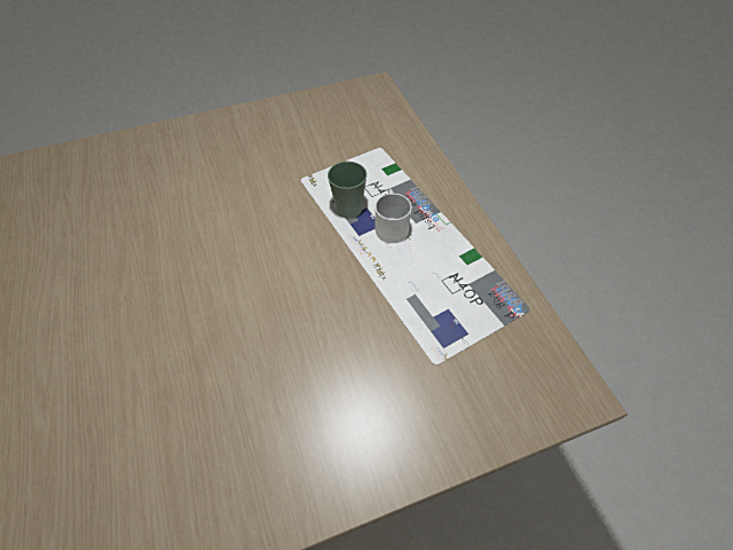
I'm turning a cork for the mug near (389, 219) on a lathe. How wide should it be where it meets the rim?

Approx. 7.7 centimetres

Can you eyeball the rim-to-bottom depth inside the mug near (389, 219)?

Approx. 8.0 centimetres

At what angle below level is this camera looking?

Approx. 55°

